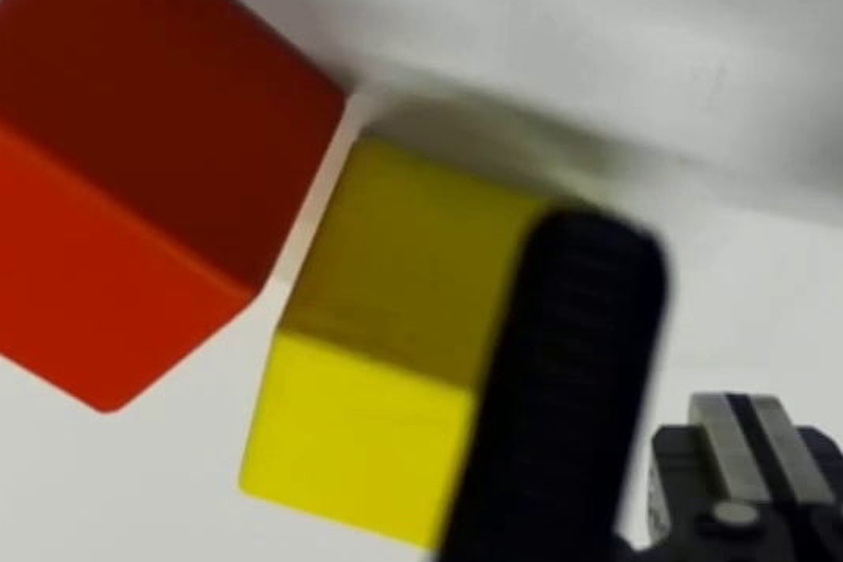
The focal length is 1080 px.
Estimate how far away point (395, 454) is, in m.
0.180
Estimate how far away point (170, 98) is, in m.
0.162
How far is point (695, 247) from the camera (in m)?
0.205
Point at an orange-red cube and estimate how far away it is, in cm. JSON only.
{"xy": [77, 202], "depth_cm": 14.9}
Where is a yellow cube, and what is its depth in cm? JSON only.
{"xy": [406, 276], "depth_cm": 17.7}
